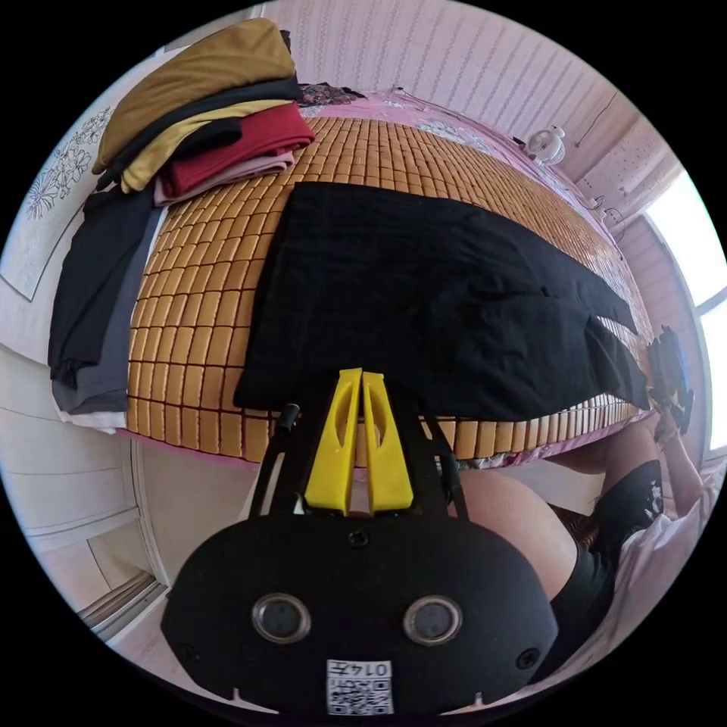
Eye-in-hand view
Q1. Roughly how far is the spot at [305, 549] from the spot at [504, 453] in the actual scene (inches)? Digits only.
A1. 11.1

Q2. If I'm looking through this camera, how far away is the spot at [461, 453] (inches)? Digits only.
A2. 8.8

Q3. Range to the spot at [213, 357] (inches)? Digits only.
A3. 8.2

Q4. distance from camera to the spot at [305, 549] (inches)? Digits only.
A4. 1.7

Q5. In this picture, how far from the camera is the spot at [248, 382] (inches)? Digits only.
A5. 7.9

